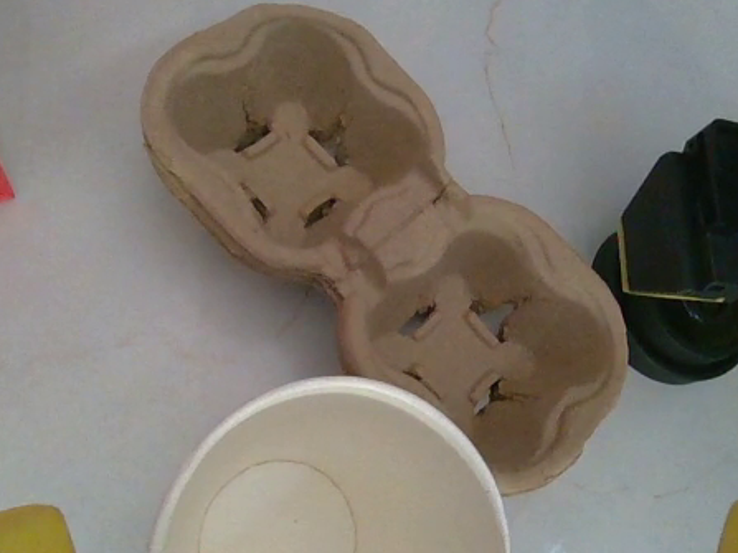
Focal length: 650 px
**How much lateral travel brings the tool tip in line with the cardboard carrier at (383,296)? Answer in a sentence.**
Compared with the fingertips, the cardboard carrier at (383,296) sits off to the side by 3 mm left.

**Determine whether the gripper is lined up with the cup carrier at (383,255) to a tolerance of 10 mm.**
No.

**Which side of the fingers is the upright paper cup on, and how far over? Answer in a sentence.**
The lateral shift required before the jaws line up with the upright paper cup is 25 mm left.

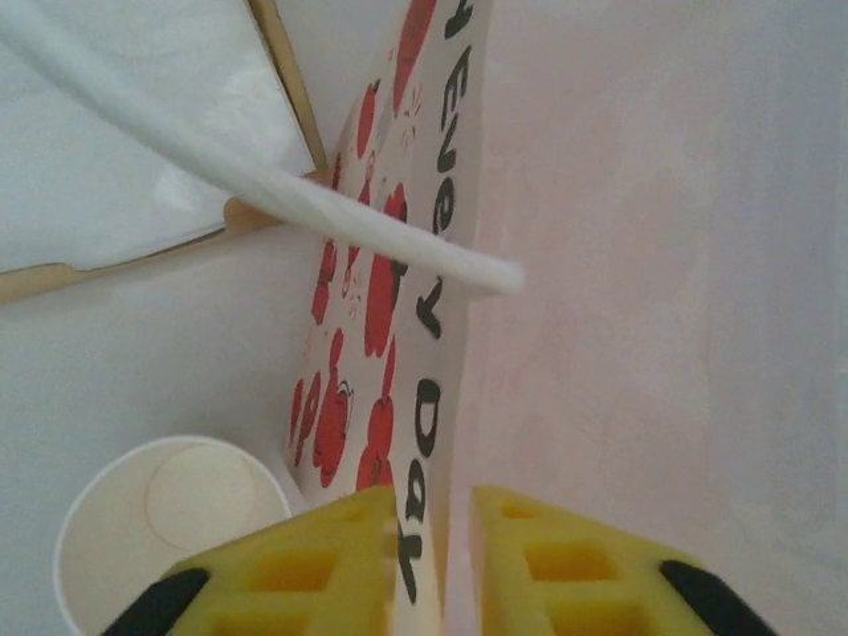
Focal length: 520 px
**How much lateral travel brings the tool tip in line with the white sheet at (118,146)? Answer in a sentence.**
Compared with the fingertips, the white sheet at (118,146) sits off to the side by 179 mm left.

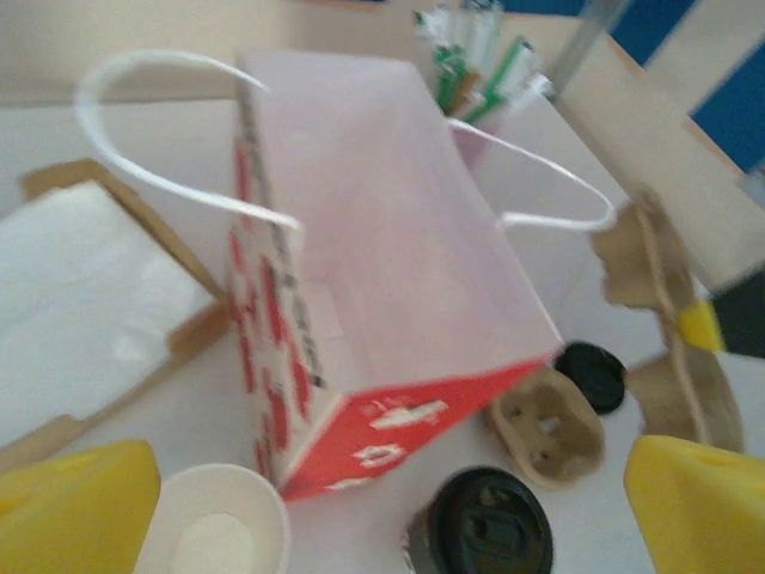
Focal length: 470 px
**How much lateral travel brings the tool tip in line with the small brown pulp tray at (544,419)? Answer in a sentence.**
Compared with the fingertips, the small brown pulp tray sits off to the side by 160 mm right.

